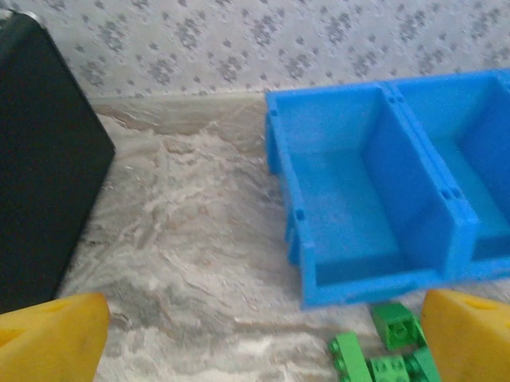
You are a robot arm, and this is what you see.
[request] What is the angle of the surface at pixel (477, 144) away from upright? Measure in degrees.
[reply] 1
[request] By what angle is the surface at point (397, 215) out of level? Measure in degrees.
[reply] 90
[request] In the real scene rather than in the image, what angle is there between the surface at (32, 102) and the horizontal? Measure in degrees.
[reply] 89
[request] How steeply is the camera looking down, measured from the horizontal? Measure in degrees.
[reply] 56
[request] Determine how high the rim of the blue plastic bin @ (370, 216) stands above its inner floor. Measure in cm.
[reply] 11.0
